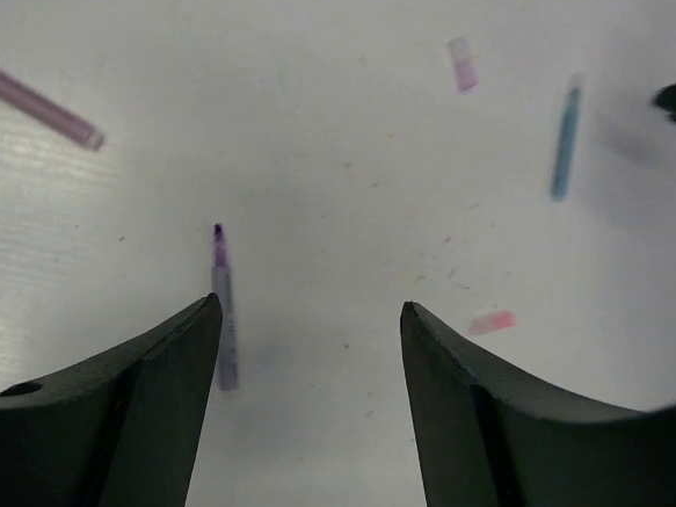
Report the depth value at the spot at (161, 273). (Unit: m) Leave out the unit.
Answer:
0.263
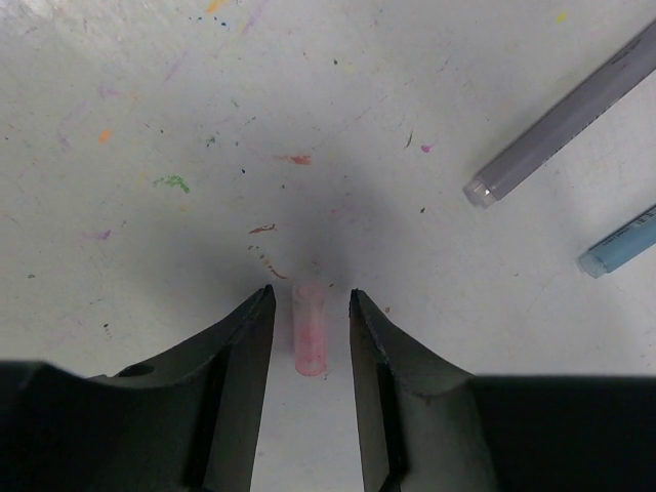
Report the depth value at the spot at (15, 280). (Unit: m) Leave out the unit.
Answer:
0.131
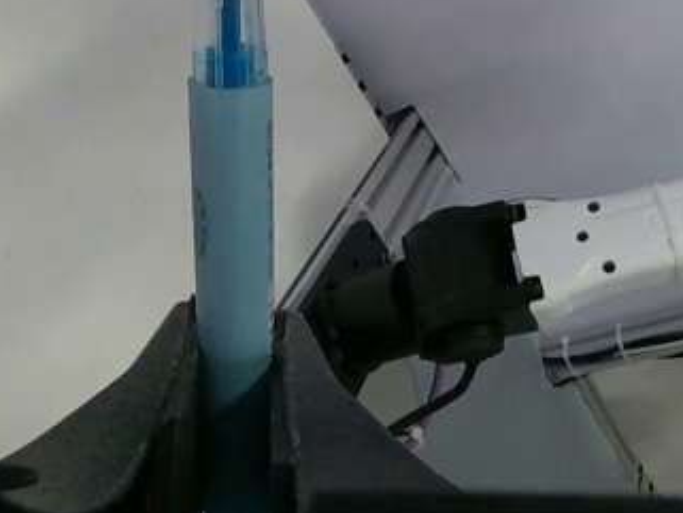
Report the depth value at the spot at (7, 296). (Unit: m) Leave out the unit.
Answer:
0.385
